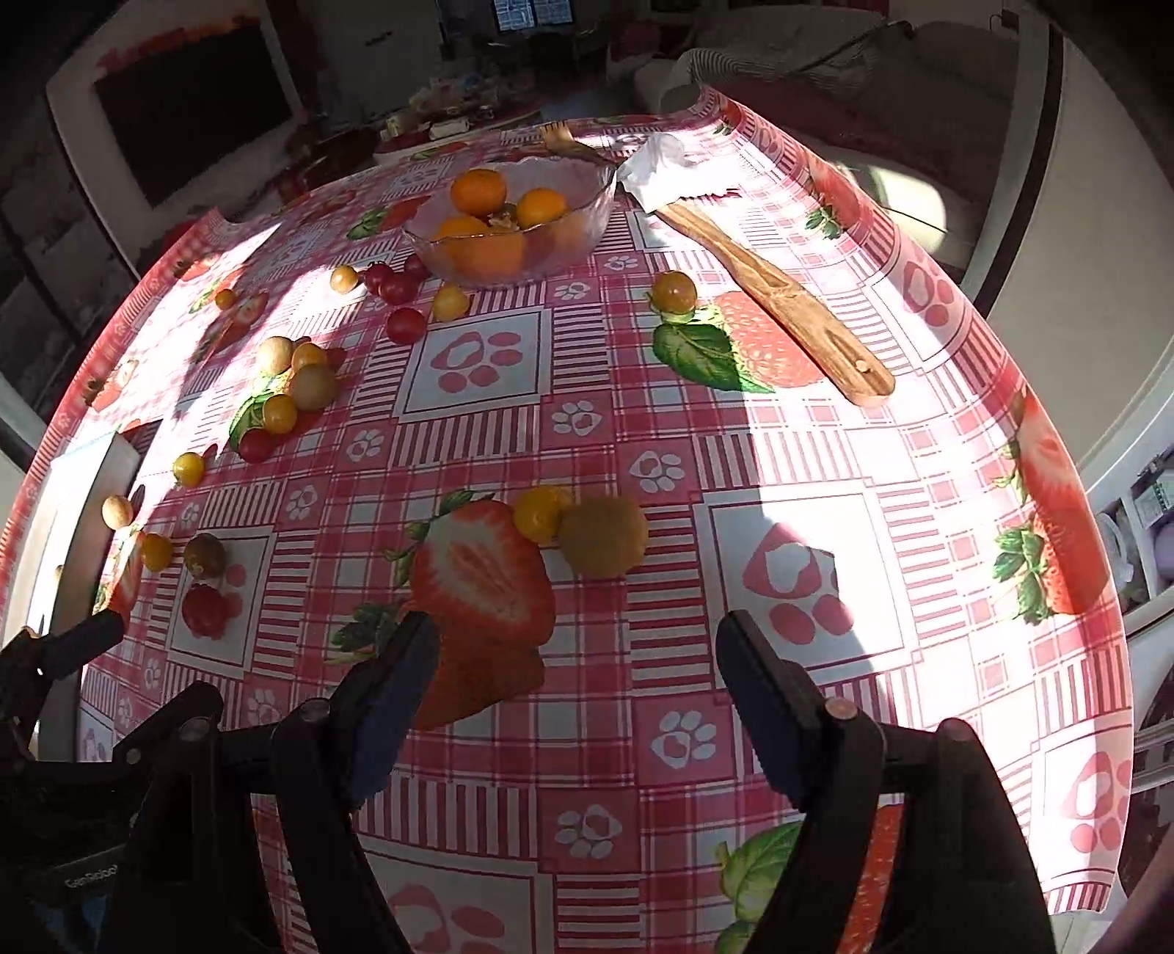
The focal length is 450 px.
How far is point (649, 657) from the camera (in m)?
0.132
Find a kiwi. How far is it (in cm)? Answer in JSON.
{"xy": [604, 536], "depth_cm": 13.3}
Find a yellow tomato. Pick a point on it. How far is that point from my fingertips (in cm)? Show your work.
Where the fingertips would meet: pixel (579, 625), depth ≈ 12.9 cm
Yellow tomato: pixel (538, 512), depth ≈ 14.3 cm
Ahead = object depth - fingertip depth = 14.3 - 12.9 = 1.4 cm
Right of the fingertips ≈ -1.3 cm
Down from the fingertips ≈ -3.3 cm
Straight-line distance = √(ahead² + right² + down²) = √(1.4² + (-1.3)² + (-3.3)²) = 3.8 cm
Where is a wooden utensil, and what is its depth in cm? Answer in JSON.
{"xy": [778, 287], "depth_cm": 20.0}
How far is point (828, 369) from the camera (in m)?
0.172
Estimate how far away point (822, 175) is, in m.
0.214
